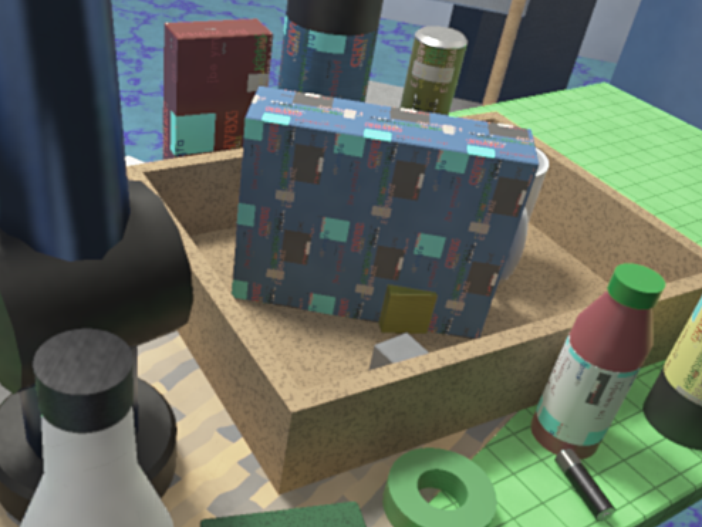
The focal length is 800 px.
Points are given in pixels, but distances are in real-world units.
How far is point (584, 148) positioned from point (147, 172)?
0.564 meters

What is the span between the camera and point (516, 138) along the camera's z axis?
588 mm

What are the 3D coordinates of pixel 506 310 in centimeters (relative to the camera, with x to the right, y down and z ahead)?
(13.0, 4.0, 68.9)

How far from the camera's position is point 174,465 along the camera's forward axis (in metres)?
0.478

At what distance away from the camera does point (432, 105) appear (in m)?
0.855

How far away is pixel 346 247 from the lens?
60.8 cm

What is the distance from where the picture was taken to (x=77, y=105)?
1.093ft

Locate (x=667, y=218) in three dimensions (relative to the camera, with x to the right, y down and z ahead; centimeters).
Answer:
(32.8, -4.6, 87.6)

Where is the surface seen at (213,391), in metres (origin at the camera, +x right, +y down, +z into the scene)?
(-0.098, 0.091, 0.556)

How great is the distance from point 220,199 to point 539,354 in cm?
30.7

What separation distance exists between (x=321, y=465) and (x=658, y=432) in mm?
262

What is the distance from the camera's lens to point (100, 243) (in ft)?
1.203

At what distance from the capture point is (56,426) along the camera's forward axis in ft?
0.769

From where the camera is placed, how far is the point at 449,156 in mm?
561

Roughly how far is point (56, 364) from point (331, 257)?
389 millimetres

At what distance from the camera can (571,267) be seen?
76.0cm
